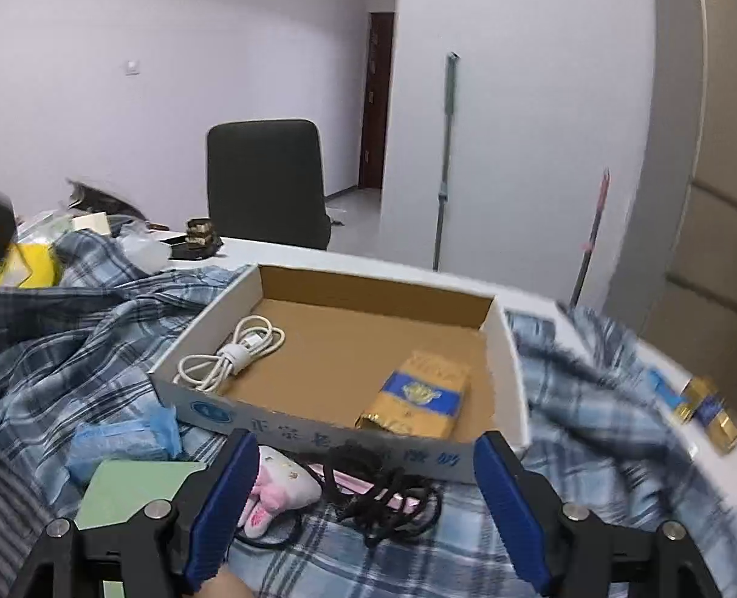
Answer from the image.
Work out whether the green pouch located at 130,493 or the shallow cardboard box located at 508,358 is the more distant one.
The more distant is the shallow cardboard box.
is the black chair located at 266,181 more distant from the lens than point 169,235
yes
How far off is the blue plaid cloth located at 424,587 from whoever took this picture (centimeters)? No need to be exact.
It's about 15 centimeters away.
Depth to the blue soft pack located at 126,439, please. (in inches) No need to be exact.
Close to 7 inches.
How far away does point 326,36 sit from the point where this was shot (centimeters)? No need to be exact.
About 283 centimeters.
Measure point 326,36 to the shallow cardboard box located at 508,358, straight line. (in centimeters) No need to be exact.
Looks like 361 centimeters.
